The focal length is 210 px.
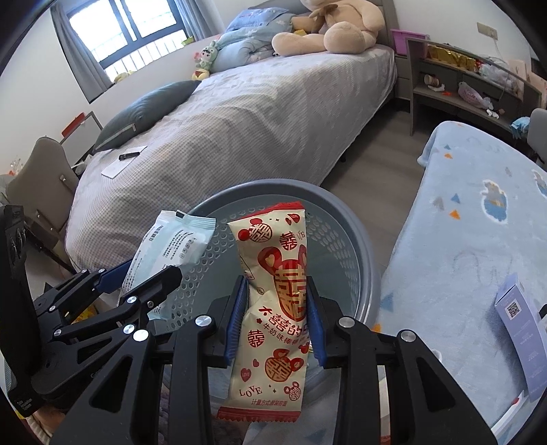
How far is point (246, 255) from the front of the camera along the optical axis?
0.108m

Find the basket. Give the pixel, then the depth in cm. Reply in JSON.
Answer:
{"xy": [356, 233], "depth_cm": 17.4}

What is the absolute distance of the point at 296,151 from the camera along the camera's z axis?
60.8 centimetres

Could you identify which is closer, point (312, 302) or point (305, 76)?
point (312, 302)

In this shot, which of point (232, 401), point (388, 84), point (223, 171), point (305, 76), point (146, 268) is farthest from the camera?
point (388, 84)

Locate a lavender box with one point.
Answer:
(523, 329)

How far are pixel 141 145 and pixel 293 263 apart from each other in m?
0.574

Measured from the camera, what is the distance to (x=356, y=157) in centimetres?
94.7

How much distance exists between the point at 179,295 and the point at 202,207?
128 mm

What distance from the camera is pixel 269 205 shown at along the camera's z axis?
27.9 cm

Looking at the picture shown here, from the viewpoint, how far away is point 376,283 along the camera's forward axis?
14.4 centimetres

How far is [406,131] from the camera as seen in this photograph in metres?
0.985

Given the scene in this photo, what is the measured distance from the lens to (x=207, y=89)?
698 mm

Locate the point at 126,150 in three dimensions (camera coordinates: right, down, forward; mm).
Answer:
(-461, -245, 503)

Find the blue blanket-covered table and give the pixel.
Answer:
(462, 240)

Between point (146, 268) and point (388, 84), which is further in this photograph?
point (388, 84)

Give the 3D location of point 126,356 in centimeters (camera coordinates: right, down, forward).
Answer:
(-5.2, 4.4, 5.0)

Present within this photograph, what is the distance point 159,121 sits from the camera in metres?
0.591

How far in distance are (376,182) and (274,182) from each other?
73.8 cm

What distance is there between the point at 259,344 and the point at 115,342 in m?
0.068
